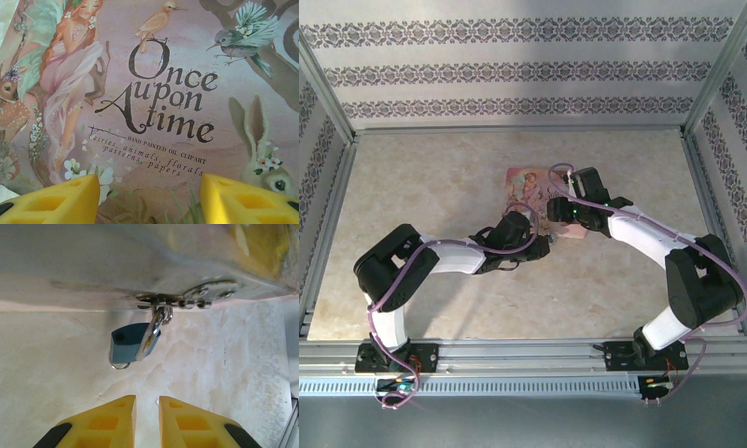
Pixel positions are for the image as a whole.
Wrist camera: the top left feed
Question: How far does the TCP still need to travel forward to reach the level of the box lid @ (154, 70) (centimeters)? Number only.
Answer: 4

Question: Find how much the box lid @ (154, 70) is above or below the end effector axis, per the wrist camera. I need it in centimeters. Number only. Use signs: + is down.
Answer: -5

